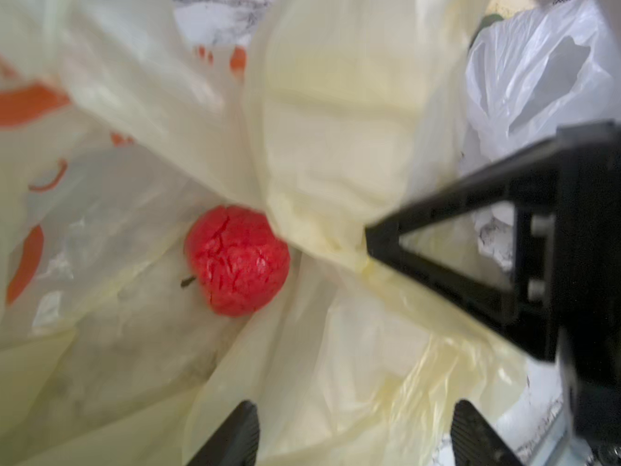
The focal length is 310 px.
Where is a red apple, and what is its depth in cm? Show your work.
Pixel: (238, 260)
Endpoints: (191, 226), (276, 294)
Apparent size = sqrt((276 - 191)^2 + (294 - 226)^2) = 109 px
Actual size ≈ 6.6 cm
Distance = focal length * actual size / apparent size = 310 * 6.6 / 109 = 18.8 cm
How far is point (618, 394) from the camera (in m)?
0.077
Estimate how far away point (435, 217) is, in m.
0.114
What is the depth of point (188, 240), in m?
0.195
